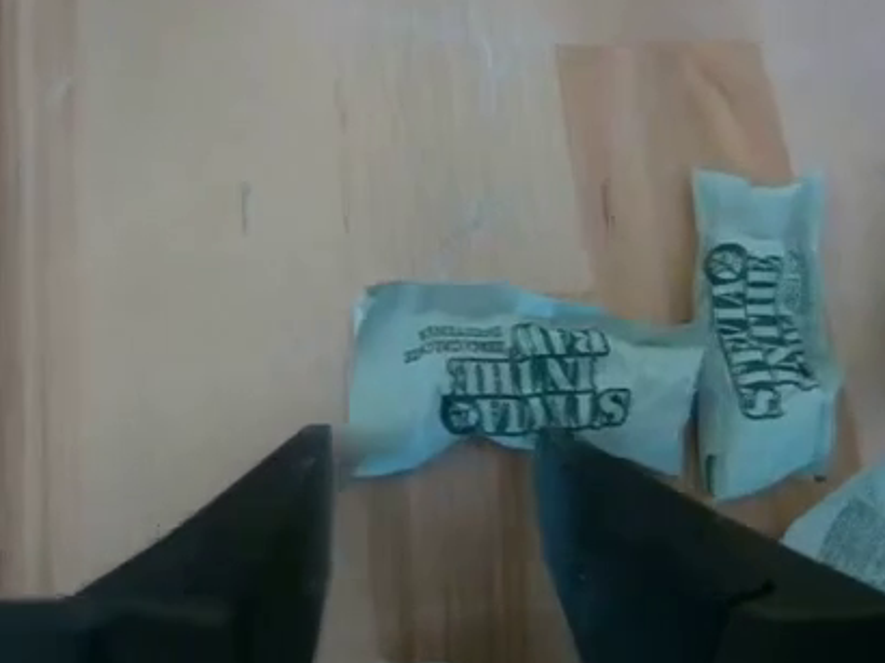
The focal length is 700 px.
Q: Does the end effector need a leftward or rightward shift to align with the packet at <527, 381>? Reply in plain English.
A: To center on the packet at <527, 381>, the arm must translate right.
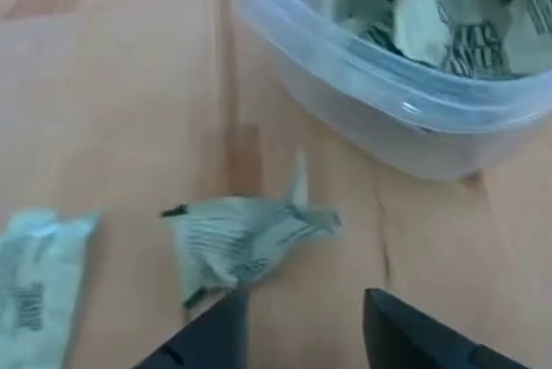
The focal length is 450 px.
Q: Does the end effector need a leftward or rightward shift to align with the crumpled packet? Reply in plain English.
A: To center on the crumpled packet, the arm must translate left.
